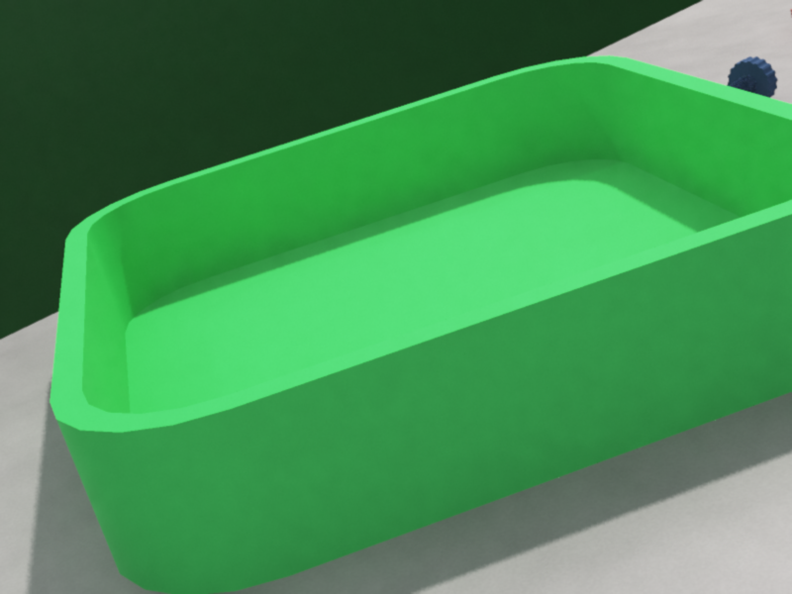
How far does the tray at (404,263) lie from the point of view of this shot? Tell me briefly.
The tray at (404,263) has a depth from the camera of 43.1 centimeters.
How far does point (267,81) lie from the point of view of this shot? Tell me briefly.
Point (267,81) has a depth from the camera of 82.4 centimeters.
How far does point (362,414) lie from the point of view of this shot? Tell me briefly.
Point (362,414) has a depth from the camera of 26.3 centimeters.
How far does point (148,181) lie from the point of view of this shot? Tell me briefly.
Point (148,181) has a depth from the camera of 77.7 centimeters.
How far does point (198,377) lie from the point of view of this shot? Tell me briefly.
Point (198,377) has a depth from the camera of 38.4 centimeters.
